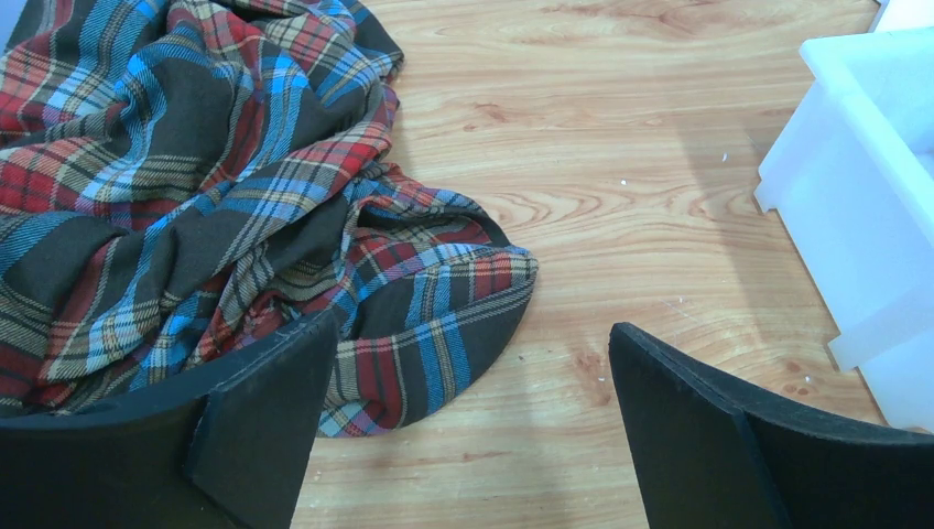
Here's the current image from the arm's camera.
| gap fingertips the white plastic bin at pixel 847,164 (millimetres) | 181 |
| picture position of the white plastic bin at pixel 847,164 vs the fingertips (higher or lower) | higher |
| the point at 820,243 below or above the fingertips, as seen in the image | above |
